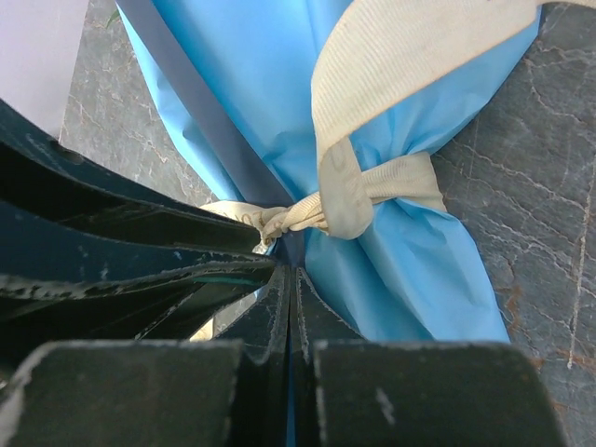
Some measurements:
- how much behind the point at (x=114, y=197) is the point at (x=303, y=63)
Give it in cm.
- 3.2 centimeters
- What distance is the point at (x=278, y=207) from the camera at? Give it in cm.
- 15.1 centimeters
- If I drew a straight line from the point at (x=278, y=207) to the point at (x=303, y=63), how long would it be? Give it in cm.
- 5.7 centimeters
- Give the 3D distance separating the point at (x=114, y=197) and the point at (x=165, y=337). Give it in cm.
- 5.0 centimeters
